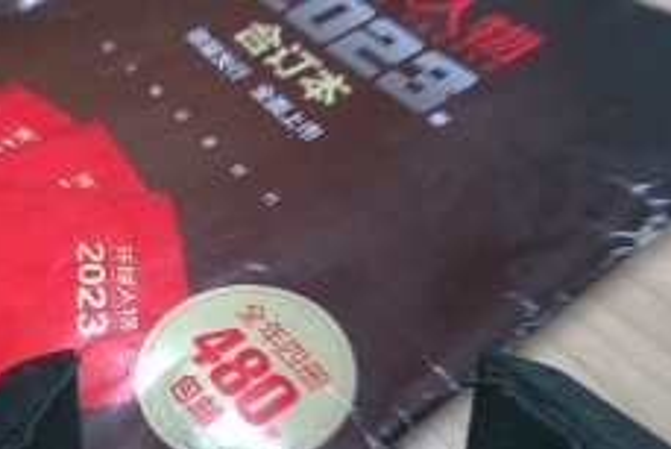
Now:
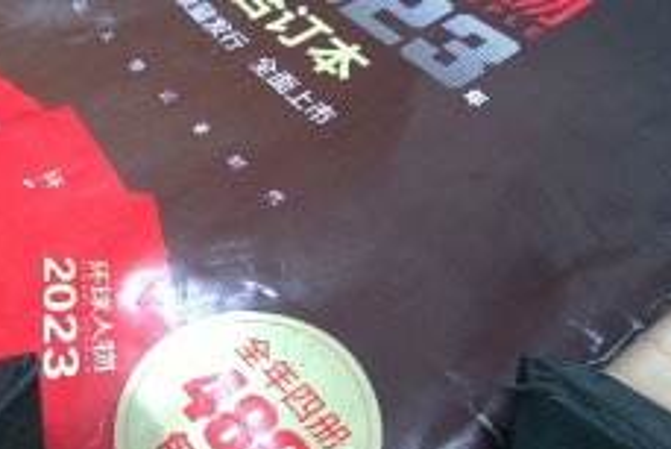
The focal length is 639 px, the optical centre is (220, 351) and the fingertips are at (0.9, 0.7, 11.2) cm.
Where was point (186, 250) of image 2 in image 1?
[196, 239]
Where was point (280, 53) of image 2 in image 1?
[276, 82]
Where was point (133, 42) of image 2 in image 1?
[152, 73]
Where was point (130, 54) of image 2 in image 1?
[149, 82]
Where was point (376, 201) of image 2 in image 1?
[354, 200]
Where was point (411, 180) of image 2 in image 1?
[384, 184]
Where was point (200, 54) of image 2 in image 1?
[209, 82]
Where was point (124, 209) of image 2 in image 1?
[145, 206]
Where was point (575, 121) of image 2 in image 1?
[514, 135]
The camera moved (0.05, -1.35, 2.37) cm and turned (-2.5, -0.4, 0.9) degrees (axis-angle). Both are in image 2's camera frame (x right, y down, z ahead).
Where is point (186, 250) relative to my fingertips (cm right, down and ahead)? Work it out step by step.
Match in image 1: (196, 239)
Lens distortion: small
Without the rotation = (196, 239) rotated by (2.5, 0.4, -0.9) degrees = (198, 210)
Parallax in y = 210 - 250 = -40 px
Pixels from centre = 210 - 351 = -141 px
Depth = (focal length × move down - pixels from centre × move ahead) / parallax = (639 × (-1.35) - (-141) × 2.37) / (-40) = (-862.65 - (-334.17)) / (-40) = -528.48 / (-40) = 13.2 cm
Right of the camera = (x - centre x) × depth / focal length = (186 - 220) × 13.2 / 639 = -0.7 cm
Down from the camera = (y - centre y) × depth / focal length = (250 - 351) × 13.2 / 639 = -2.1 cm
From the fingertips = (right, down, depth) - fingertips = (-0.7, -2.1, 13.2) - (0.9, 0.7, 11.2) = (-1.6, -2.8, 2.0) cm
Is that point where the fingertips would close? no
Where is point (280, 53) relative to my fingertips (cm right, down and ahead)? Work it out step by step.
Match in image 1: (276, 82)
Lens distortion: small, but there's too little parallax to triangulate reliably
Depth ≈ 14.8 cm
Right of the camera = (x - centre x) × depth / focal length = (280 - 220) × 14.8 / 639 = 1.4 cm
Down from the camera = (y - centre y) × depth / focal length = (53 - 351) × 14.8 / 639 = -6.9 cm
From the fingertips = (right, down, depth) - fingertips = (1.4, -6.9, 14.8) - (0.9, 0.7, 11.2) = (0.5, -7.6, 3.6) cm
Is that point where the fingertips would close? no
